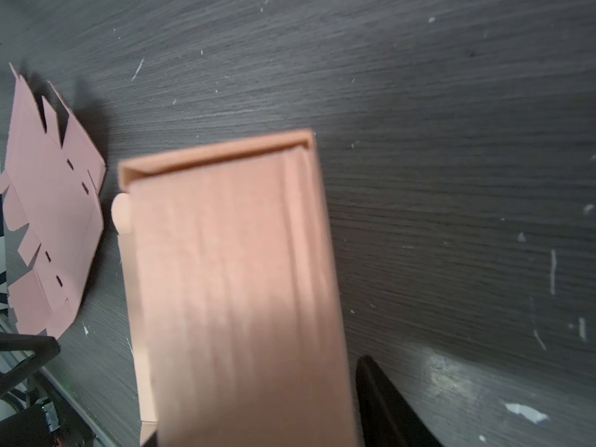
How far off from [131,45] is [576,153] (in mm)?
311

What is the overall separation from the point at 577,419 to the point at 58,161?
480mm

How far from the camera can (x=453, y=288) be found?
0.117 meters

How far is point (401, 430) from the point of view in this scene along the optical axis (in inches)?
2.38

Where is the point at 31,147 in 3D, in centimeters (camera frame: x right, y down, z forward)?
(-38.0, -10.2, 34.7)

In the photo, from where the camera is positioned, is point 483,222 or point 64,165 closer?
point 483,222

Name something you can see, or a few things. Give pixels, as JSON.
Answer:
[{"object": "paper box", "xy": [228, 289]}]

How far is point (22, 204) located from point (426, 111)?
548mm

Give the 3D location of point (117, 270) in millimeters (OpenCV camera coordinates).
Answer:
(-190, 46, 258)

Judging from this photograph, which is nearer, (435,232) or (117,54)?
(435,232)

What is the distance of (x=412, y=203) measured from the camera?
12.4 centimetres

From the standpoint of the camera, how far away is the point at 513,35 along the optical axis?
103 millimetres

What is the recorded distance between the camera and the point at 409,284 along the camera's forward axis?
126mm

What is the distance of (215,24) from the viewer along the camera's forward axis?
17.6cm

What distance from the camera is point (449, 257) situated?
0.118 meters

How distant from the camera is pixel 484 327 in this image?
0.112 metres

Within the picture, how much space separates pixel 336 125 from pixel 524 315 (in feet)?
0.388

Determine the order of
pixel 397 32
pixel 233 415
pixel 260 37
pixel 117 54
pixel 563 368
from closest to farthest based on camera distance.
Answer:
pixel 233 415, pixel 563 368, pixel 397 32, pixel 260 37, pixel 117 54
